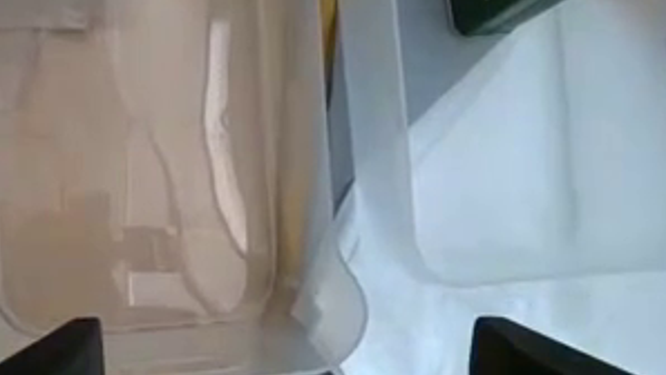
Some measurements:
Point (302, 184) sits 321 millimeters from the camera.
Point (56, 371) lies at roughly 81 millimeters from the camera.
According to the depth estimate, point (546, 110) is 370 millimeters from the camera.
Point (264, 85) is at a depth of 330 millimeters.
